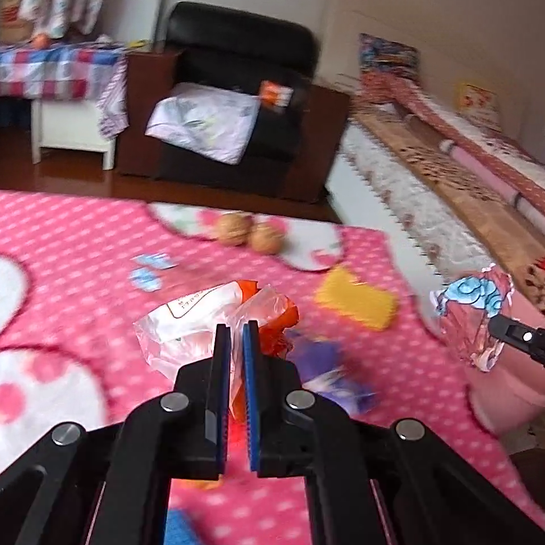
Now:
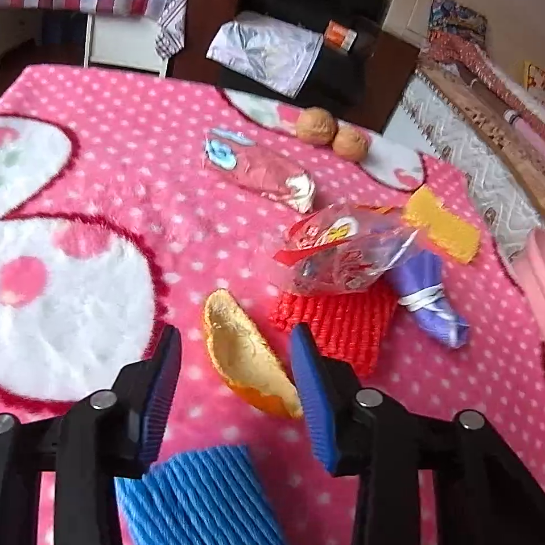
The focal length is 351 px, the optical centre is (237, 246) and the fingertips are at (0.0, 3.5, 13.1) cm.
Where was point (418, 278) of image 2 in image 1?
[314, 366]
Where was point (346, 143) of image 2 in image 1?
[261, 239]
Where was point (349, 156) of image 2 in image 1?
[265, 251]
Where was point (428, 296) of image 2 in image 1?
[326, 379]
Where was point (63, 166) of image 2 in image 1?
[22, 301]
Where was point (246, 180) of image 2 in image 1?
[169, 298]
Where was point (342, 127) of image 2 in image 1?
[258, 224]
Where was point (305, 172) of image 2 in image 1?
[220, 281]
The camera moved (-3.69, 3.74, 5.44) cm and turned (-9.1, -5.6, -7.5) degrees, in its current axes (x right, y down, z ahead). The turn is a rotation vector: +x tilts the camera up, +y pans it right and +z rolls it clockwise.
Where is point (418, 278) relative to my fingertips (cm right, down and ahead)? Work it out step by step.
Match in image 1: (314, 366)
Lens distortion: too large to triangulate
Depth ≈ 18.6 cm
Right of the camera ≈ 10.6 cm
Down from the camera ≈ 1.9 cm
Offset = (right, down, depth) - fingertips = (10.6, 1.9, 18.6) - (0.0, 3.5, 13.1) = (10.6, -1.6, 5.5) cm
Between the fingers? no
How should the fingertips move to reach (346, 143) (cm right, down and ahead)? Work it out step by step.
Match in image 1: (261, 239)
Lens distortion: too large to triangulate
Depth ≈ 30.9 cm
Right of the camera ≈ 10.2 cm
Down from the camera ≈ -9.7 cm
Offset = (right, down, depth) - fingertips = (10.2, -9.7, 30.9) - (0.0, 3.5, 13.1) = (10.2, -13.2, 17.8) cm
Between the fingers? no
